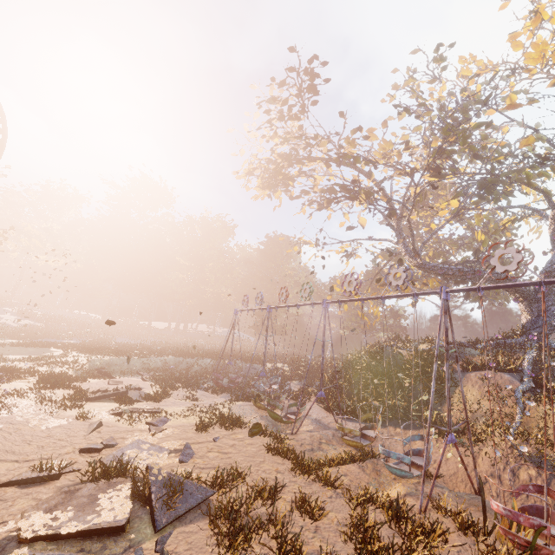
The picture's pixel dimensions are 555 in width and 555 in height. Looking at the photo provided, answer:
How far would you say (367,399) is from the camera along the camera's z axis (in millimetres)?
17203

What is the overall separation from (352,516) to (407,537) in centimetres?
118

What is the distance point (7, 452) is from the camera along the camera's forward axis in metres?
8.16

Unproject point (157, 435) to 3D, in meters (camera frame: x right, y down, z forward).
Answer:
(-4.61, 6.07, 10.65)

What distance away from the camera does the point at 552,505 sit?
28.6 feet

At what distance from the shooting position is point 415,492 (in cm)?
864

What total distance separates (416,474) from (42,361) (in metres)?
25.9

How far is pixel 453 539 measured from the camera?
6.20 metres

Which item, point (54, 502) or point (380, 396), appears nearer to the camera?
point (54, 502)

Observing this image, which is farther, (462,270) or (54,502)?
(462,270)

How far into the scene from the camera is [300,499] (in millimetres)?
7125

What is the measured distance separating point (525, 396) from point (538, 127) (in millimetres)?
18181

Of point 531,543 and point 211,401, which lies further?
point 211,401

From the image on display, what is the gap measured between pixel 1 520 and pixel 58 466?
219 centimetres

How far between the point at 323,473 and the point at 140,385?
15.6 metres

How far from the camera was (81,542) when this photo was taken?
519cm

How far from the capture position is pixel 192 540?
555 centimetres

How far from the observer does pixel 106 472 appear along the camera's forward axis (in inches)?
297

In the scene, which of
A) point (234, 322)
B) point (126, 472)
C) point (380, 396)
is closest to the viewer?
point (126, 472)

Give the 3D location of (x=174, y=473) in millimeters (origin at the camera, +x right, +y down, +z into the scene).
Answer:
(-2689, 5140, 7262)

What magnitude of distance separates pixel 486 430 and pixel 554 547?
6622 millimetres

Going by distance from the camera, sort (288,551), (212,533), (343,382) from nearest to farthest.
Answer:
(288,551) → (212,533) → (343,382)

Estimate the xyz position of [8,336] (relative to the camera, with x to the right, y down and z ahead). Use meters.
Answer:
(-32.63, 7.09, 33.62)
